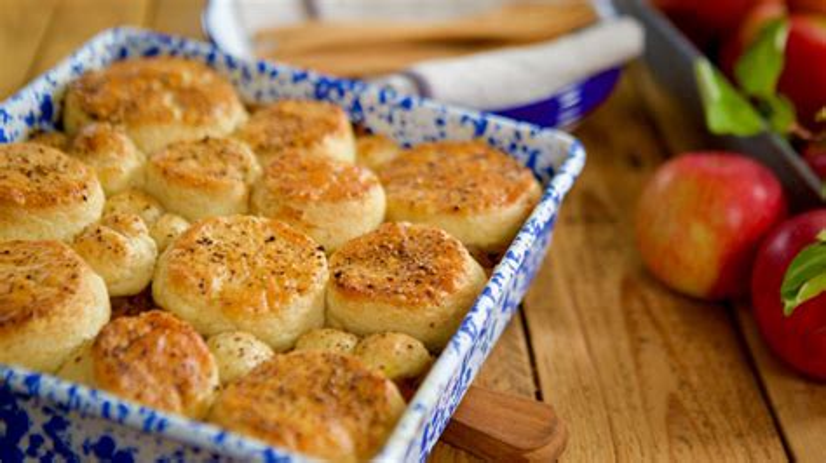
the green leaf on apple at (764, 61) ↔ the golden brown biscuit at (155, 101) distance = 32.3 cm
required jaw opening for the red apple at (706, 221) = 7.6 cm
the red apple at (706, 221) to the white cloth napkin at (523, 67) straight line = 15.0 cm
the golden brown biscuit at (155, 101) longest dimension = 8.5 cm
